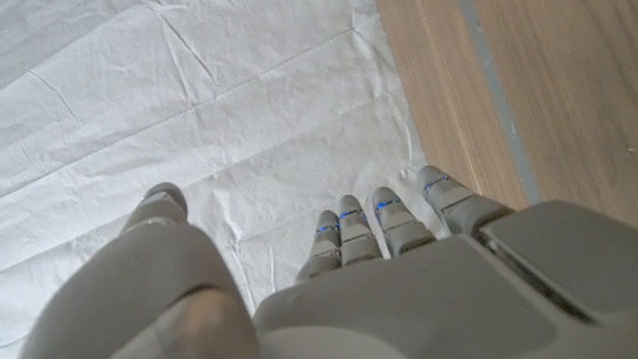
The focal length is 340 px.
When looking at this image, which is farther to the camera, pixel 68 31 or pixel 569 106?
pixel 68 31

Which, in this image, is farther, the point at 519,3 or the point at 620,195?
the point at 519,3

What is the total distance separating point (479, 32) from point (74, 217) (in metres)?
0.65

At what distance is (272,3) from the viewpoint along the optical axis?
1.824 ft

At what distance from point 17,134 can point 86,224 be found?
0.23m

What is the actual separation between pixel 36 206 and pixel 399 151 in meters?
0.65

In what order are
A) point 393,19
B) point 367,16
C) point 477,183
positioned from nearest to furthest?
1. point 477,183
2. point 393,19
3. point 367,16

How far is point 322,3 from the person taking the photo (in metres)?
0.56

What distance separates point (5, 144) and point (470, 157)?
0.79 meters

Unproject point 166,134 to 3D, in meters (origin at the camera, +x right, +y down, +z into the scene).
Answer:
(-0.267, -0.073, 0.558)

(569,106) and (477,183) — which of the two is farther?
(477,183)

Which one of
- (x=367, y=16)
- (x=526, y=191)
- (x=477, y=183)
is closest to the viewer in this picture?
(x=526, y=191)

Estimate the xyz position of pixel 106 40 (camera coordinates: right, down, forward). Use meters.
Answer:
(-0.389, -0.234, 0.569)

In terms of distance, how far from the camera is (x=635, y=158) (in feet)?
0.57

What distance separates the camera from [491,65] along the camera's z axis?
269 millimetres

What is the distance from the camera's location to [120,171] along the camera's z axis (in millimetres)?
559

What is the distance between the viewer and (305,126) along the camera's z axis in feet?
1.78

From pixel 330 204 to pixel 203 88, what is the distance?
282 millimetres

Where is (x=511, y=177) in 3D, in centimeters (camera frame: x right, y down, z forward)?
(14.8, -0.2, 29.3)

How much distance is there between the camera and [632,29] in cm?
15.5

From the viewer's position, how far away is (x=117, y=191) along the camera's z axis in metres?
0.56

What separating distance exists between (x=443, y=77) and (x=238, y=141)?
31.9 cm

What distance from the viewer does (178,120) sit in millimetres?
559
